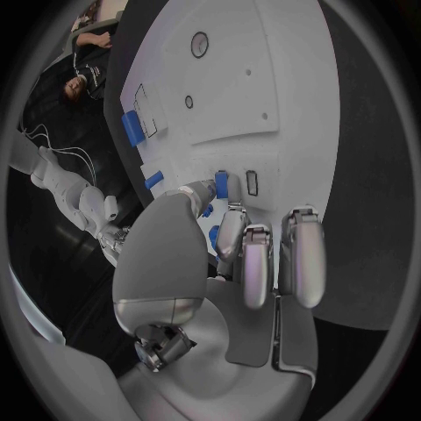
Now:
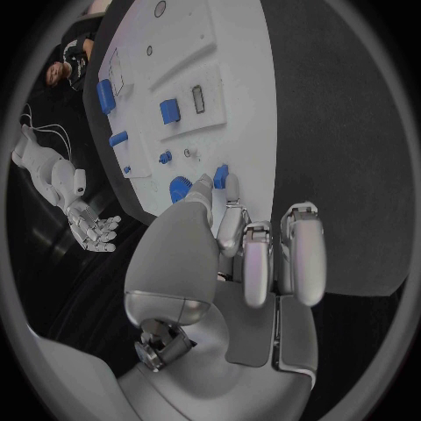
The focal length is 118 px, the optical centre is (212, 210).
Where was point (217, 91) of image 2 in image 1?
[274, 184]
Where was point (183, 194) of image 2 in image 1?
hidden
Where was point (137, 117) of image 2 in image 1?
[173, 162]
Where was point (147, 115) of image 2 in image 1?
[187, 165]
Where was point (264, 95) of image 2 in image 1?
[316, 196]
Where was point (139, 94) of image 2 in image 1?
[175, 140]
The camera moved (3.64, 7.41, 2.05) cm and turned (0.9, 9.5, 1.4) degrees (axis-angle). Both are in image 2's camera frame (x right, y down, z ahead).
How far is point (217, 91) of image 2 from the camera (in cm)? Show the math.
Same point in image 1: (274, 184)
Lens distortion: too large to triangulate
Estimated depth: about 9.4 cm
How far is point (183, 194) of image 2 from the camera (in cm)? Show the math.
Same point in image 1: hidden, so can't triangulate
Estimated depth: about 18.7 cm
